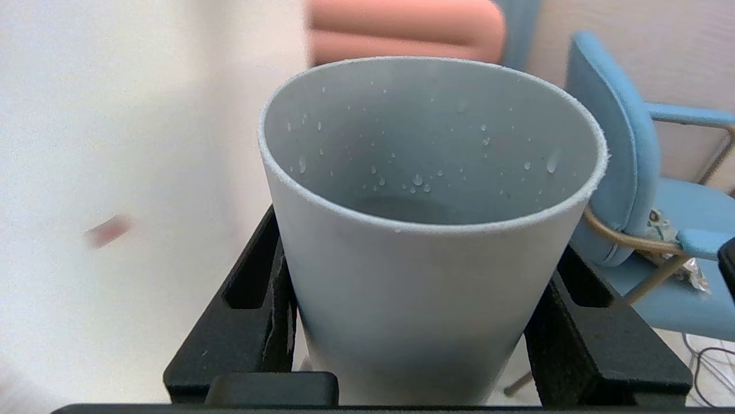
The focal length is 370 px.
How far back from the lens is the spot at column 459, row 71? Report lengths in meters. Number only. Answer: 0.100
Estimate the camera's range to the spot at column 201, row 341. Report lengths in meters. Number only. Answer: 0.071
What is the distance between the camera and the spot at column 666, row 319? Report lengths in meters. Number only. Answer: 0.734
